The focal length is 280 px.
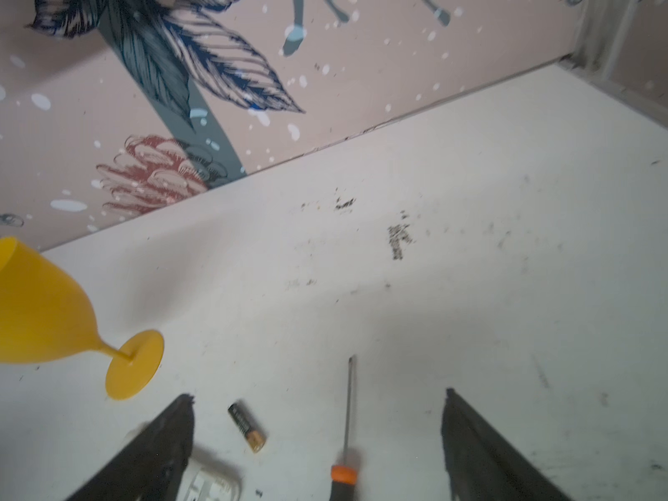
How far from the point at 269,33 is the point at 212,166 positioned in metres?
0.232

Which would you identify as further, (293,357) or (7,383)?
(7,383)

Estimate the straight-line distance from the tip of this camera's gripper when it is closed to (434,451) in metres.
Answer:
0.153

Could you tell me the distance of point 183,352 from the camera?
30.8cm

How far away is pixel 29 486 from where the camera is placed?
0.265 meters

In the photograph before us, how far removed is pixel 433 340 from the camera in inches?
9.58

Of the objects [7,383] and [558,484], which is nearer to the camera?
[558,484]

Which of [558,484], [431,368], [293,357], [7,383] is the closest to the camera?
[558,484]

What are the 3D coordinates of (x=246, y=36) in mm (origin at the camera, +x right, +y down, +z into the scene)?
(-124, -284, 388)

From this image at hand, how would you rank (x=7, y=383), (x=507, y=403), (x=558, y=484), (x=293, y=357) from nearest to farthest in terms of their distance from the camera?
(x=558, y=484) < (x=507, y=403) < (x=293, y=357) < (x=7, y=383)

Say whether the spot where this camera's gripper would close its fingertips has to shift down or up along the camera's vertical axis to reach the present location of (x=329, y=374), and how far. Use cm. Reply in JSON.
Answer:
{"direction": "down", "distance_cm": 5.3}

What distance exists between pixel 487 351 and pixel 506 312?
0.118 feet

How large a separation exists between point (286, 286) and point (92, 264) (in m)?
0.395

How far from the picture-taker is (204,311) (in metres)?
0.334

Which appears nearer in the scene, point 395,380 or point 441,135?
point 395,380

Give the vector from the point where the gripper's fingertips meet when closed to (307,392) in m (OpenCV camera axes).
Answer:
(-0.017, 0.067, 0.151)

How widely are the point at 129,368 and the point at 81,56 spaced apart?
1.353 ft

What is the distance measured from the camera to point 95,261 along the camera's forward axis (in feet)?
1.538

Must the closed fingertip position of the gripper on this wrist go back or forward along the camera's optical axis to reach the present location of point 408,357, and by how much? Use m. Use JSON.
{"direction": "forward", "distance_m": 0.146}

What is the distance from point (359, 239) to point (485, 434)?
10.28 inches

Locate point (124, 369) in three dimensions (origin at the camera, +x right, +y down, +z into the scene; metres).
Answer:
(-0.241, 0.128, 0.311)

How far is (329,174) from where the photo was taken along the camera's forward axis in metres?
0.419

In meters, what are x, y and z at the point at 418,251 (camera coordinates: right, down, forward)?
(0.086, 0.001, 0.298)

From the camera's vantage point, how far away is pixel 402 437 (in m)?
0.210

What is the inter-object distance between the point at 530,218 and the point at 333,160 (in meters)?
0.265

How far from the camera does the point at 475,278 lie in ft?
0.867

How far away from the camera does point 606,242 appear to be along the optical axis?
251mm
